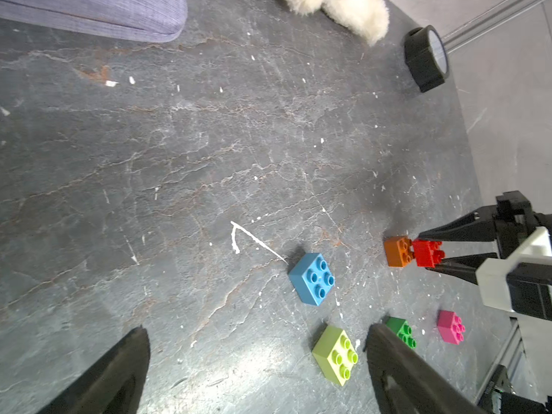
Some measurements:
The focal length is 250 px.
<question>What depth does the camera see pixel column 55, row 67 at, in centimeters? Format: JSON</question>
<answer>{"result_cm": 14.0}</answer>
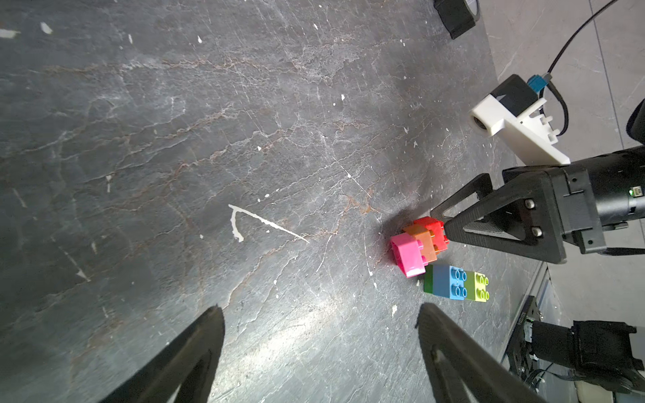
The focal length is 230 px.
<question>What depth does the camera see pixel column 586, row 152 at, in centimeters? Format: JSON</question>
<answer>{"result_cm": 57.0}</answer>
